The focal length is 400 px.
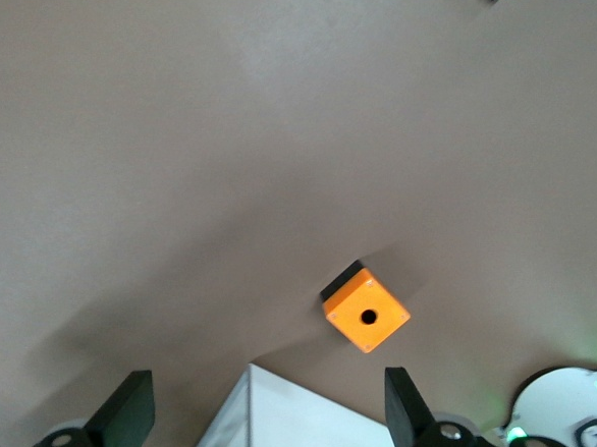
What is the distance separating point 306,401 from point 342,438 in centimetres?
6.6

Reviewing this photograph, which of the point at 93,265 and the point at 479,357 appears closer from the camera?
the point at 93,265

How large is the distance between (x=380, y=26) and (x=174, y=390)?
54.2 cm

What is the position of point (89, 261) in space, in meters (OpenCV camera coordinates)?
(-0.263, 0.047, 0.489)

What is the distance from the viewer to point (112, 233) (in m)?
0.482

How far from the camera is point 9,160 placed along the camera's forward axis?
0.447 m

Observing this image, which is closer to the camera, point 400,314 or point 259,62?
point 259,62

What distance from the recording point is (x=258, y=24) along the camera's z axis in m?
0.431

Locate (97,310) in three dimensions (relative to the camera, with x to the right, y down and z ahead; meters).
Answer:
(-0.263, 0.113, 0.508)

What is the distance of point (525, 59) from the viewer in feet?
1.532

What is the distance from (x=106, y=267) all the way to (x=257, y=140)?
9.82 inches

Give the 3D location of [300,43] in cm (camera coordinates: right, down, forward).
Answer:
(0.2, -20.0, 44.0)

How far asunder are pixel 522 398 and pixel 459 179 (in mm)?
363

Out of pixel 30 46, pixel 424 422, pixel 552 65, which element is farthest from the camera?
pixel 552 65

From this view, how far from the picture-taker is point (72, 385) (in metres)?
0.536

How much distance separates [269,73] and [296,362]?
0.385m

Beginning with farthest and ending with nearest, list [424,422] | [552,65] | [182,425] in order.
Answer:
[182,425]
[552,65]
[424,422]

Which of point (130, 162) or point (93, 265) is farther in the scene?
point (93, 265)

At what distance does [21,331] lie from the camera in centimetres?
50.7

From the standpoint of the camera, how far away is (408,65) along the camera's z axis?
45.7cm

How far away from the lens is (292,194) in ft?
1.603

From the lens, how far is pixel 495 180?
0.506m

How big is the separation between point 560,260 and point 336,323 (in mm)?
336
